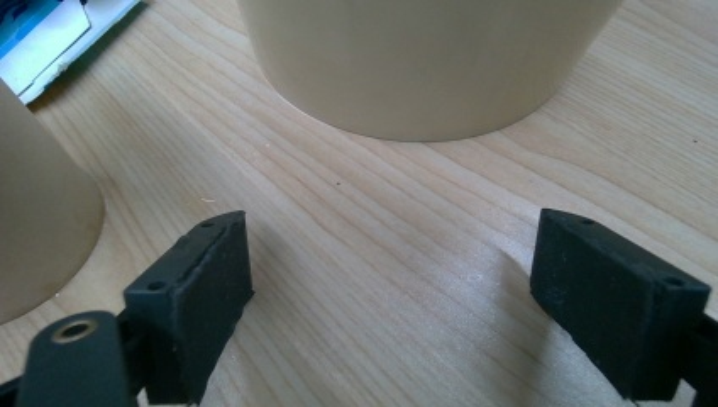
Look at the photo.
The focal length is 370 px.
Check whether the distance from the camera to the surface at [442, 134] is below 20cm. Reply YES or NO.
YES.
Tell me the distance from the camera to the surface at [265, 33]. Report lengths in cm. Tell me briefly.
12cm, roughly.
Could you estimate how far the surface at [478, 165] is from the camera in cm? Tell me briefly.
Maybe 12cm.
